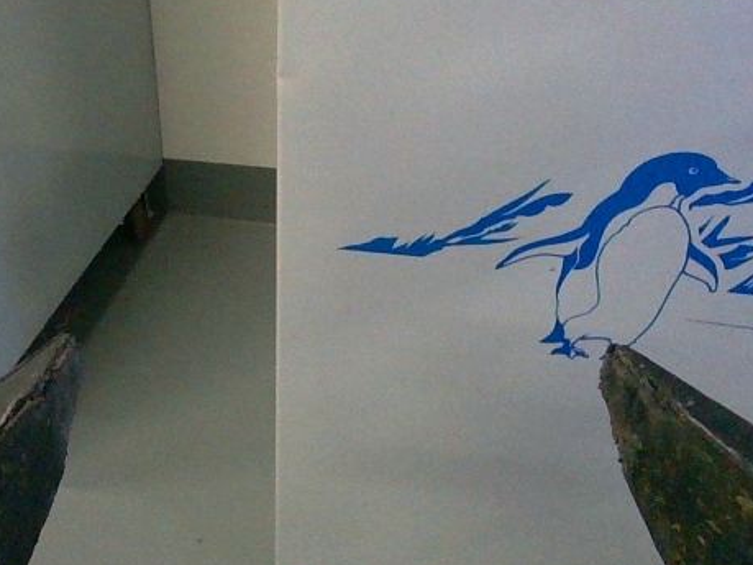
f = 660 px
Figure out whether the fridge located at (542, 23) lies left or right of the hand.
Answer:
Right, I think.
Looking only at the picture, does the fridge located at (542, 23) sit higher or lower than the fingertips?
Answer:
In the picture, the fridge located at (542, 23) appears higher than the fingertips.
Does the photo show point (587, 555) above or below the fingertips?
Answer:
In the photo, point (587, 555) is below the fingertips.
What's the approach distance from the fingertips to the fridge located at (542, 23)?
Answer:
Around 21.4 centimeters forward.
